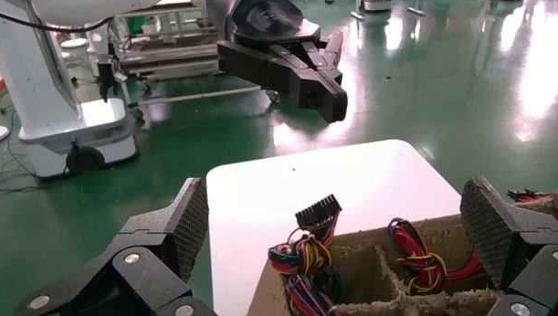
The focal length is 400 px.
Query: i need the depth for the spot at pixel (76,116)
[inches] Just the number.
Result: 73.1
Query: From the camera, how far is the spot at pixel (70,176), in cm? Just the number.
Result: 203.1
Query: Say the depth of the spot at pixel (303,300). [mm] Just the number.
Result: 338
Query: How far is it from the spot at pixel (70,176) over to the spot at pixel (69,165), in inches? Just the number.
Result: 2.7
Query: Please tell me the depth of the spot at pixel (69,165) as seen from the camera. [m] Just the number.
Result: 1.993
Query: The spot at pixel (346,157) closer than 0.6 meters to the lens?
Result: No.
